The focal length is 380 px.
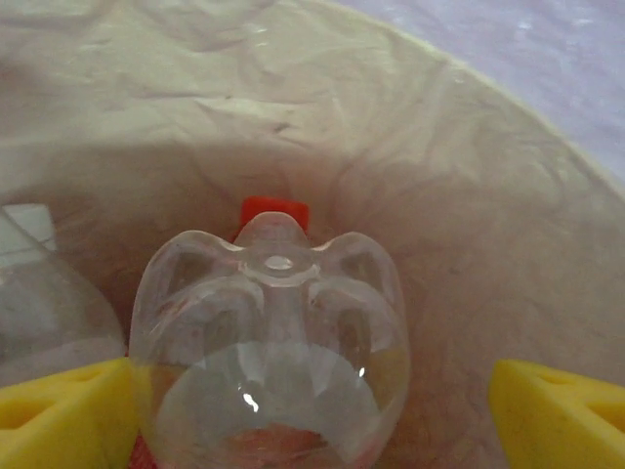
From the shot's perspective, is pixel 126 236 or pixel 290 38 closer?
pixel 290 38

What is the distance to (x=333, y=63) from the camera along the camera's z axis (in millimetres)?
128

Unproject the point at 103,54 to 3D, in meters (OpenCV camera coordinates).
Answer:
(-0.069, -0.060, 0.126)

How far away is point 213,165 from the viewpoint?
0.176 m

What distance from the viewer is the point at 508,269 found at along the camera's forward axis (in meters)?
0.126

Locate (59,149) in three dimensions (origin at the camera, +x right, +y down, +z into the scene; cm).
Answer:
(-10.1, -3.3, 15.1)

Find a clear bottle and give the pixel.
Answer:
(270, 342)

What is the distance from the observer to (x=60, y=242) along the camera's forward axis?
0.181 metres

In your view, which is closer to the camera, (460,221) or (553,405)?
(553,405)

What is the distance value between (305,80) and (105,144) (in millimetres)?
87

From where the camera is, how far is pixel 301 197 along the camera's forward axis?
187 mm

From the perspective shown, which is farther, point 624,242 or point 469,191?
point 469,191

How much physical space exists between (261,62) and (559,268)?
0.116m

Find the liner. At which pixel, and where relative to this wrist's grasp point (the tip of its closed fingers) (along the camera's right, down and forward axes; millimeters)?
(469, 195), offset (52, -43, 33)

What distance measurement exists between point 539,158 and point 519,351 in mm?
63

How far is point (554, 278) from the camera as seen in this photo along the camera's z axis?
11.3cm

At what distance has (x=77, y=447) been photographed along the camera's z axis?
0.069 m

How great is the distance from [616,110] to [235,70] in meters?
0.359

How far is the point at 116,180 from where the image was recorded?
0.173 metres
